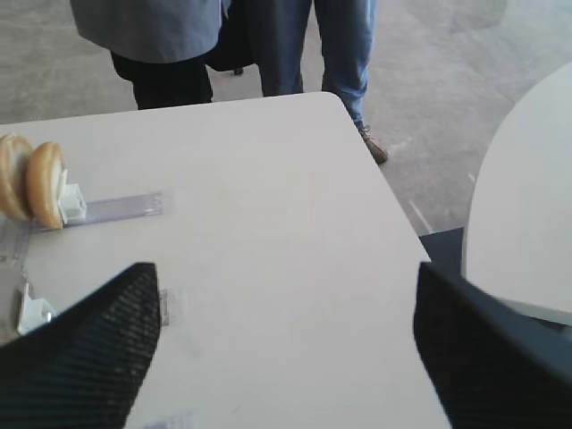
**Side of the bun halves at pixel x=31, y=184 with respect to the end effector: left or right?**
Left

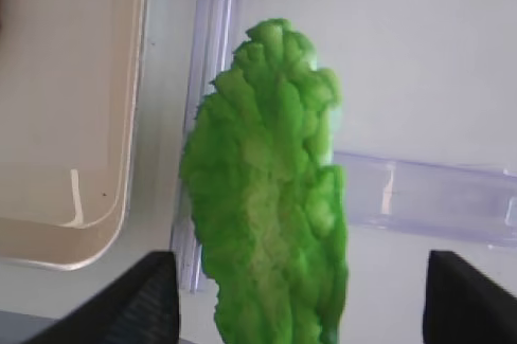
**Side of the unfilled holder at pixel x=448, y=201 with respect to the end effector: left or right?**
Right

